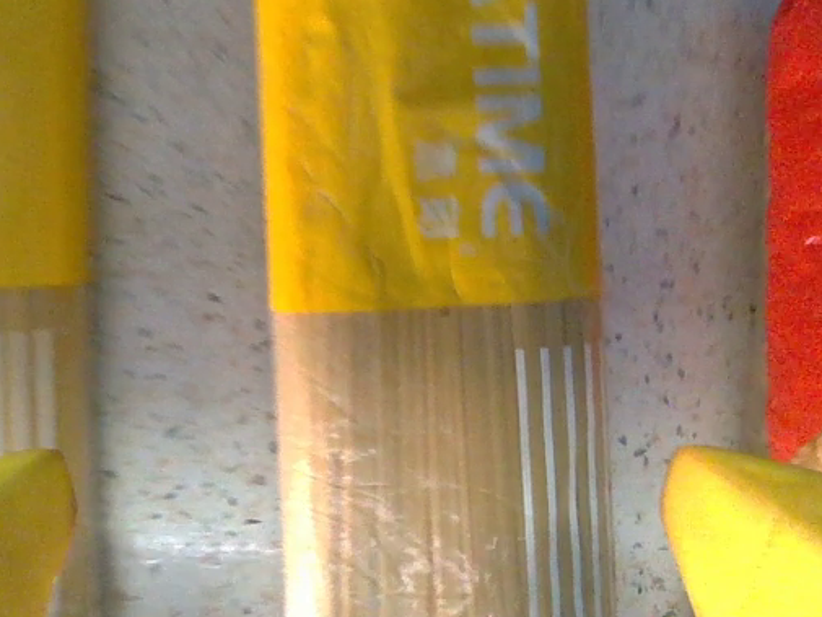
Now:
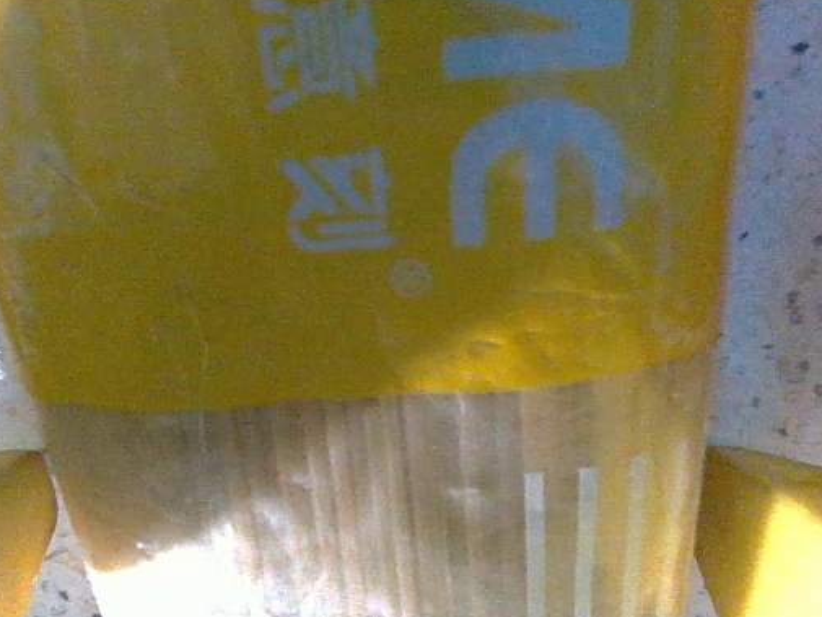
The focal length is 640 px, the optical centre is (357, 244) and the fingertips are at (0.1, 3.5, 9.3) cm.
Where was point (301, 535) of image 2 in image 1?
[409, 384]
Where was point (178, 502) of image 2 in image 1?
[351, 363]
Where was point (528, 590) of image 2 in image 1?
[519, 418]
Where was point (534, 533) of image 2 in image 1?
[521, 383]
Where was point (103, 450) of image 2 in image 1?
[319, 336]
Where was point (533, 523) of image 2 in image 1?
[520, 377]
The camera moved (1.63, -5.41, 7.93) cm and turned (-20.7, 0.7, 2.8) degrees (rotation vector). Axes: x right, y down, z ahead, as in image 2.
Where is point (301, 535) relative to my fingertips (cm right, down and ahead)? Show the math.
In image 1: (409, 384)
Lens distortion: small
With the camera's turn undone = (409, 384) rotated by (20.7, -0.7, -2.8) degrees = (402, 148)
Shift in y = 148 − 535 = -387 px
Pixels from centre = 148 − 244 = -96 px
Depth = (focal length × move down − pixels from centre × move ahead) ÷ shift = (640 × (-5.41) − (-96) × 7.93) ÷ (-387) = (-3462.4 − (-761.28)) ÷ (-387) = -2701.12 ÷ (-387) = 7.0 cm
Right of the camera = (x − centre x) × depth ÷ focal length = (301 − 357) × 7.0 ÷ 640 = -0.6 cm
Down from the camera = (y − centre y) × depth ÷ focal length = (535 − 244) × 7.0 ÷ 640 = 3.2 cm
Offset = (right, down, depth) − fingertips = (-0.6, 3.2, 7.0) − (0.1, 3.5, 9.3) = (-0.7, -0.3, -2.3) cm
Would closing now pinch that exact spot? maybe
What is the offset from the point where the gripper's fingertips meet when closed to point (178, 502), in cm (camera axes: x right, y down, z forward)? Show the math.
In image 1: (351, 363)
Lens distortion: small
With the camera's turn undone = (351, 363) rotated by (20.7, -0.7, -2.8) degrees = (343, 130)
Shift in y = 130 − 502 = -372 px
Pixels from centre = 130 − 244 = -114 px
Depth = (focal length × move down − pixels from centre × move ahead) ÷ shift = (640 × (-5.41) − (-114) × 7.93) ÷ (-372) = (-3462.4 − (-904.02)) ÷ (-372) = -2558.38 ÷ (-372) = 6.9 cm
Right of the camera = (x − centre x) × depth ÷ focal length = (178 − 357) × 6.9 ÷ 640 = -1.9 cm
Down from the camera = (y − centre y) × depth ÷ focal length = (502 − 244) × 6.9 ÷ 640 = 2.8 cm
Offset = (right, down, depth) − fingertips = (-1.9, 2.8, 6.9) − (0.1, 3.5, 9.3) = (-2.0, -0.7, -2.4) cm
Would closing now pinch that exact spot? maybe
